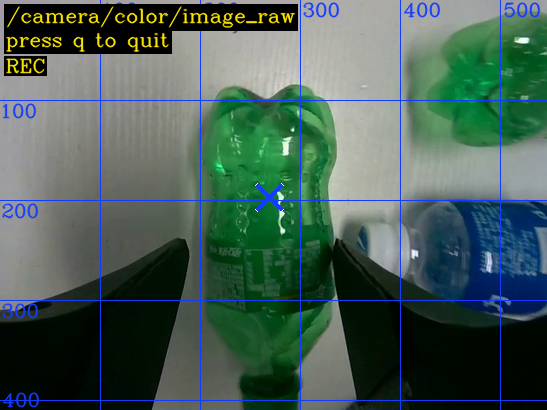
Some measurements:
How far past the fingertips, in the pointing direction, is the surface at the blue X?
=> Approximately 0.6 centimeters
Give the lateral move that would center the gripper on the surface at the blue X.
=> 0.5 centimeters to the right
